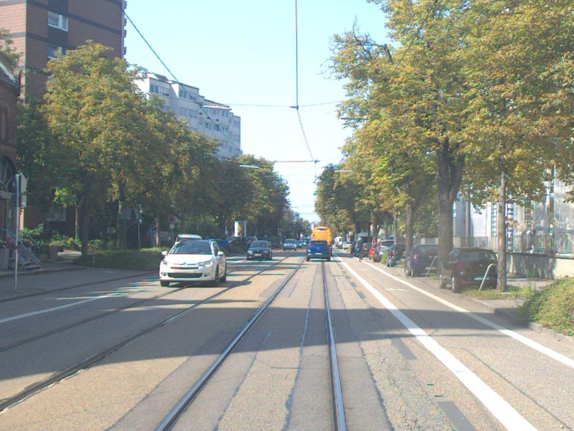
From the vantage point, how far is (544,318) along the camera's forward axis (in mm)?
15531

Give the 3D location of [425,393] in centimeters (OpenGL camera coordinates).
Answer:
(139, -172, -838)

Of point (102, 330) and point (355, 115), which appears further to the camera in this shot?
point (355, 115)

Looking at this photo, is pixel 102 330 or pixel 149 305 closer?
pixel 102 330

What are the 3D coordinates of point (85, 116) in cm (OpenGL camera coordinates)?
(-962, 452, -4127)

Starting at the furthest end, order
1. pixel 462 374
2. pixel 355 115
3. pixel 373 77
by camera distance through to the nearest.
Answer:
1. pixel 355 115
2. pixel 373 77
3. pixel 462 374

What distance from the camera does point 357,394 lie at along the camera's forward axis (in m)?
8.45

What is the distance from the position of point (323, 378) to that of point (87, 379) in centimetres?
260

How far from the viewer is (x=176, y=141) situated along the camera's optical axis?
51290 millimetres

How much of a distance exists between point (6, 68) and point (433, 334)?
110 feet

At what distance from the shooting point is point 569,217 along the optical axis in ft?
161

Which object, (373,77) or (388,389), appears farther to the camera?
(373,77)

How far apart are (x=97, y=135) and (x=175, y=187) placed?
16.1 m

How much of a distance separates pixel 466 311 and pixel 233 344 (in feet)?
28.3

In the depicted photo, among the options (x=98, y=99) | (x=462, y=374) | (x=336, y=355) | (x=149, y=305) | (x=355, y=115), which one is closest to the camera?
(x=462, y=374)

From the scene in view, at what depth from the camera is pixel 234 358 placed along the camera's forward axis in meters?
11.0

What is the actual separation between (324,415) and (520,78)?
10.9 metres

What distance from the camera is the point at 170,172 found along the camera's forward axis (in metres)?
50.0

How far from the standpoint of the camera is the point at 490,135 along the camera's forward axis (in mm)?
21462

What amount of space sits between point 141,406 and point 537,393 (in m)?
4.01

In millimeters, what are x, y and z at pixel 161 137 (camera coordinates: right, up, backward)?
(-6356, 3779, -43358)

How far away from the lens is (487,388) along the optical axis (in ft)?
28.7

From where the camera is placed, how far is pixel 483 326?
51.8 ft
